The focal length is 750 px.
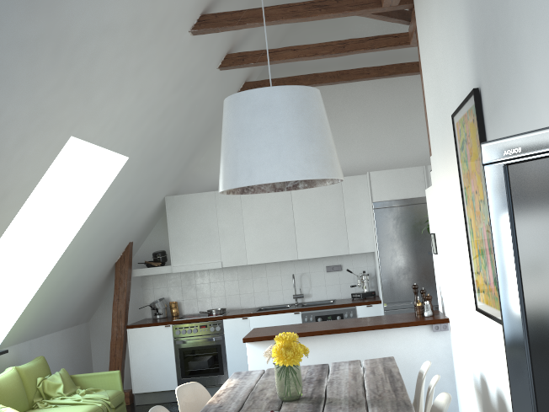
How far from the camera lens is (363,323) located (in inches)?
244

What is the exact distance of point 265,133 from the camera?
3841mm

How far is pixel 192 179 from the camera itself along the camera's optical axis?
9.35 m

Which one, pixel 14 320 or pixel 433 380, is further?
pixel 14 320

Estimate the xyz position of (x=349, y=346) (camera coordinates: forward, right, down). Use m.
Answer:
(6.08, 0.61, 1.15)

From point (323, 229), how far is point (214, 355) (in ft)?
6.26

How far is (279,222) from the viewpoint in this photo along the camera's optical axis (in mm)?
8756

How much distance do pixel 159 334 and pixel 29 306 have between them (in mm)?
1904

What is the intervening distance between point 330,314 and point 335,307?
94 mm

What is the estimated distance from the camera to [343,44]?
7.46 m

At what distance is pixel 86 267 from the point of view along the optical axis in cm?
786

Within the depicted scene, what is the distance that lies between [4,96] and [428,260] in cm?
525

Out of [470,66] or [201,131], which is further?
[201,131]

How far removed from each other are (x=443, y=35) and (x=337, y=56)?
294 cm

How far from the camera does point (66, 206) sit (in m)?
6.94

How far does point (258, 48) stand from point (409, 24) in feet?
7.61

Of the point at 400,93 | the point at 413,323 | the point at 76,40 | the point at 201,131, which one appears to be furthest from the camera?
the point at 400,93

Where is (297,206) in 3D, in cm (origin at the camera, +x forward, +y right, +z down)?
(875, 27, 1)

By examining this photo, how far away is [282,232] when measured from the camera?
8.75 metres

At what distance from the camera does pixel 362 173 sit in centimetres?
915

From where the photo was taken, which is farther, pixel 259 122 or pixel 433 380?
pixel 433 380

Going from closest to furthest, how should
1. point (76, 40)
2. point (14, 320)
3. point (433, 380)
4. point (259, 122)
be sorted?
point (259, 122) < point (433, 380) < point (76, 40) < point (14, 320)

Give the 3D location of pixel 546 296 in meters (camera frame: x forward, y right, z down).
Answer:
(0.87, 0.32, 0.11)
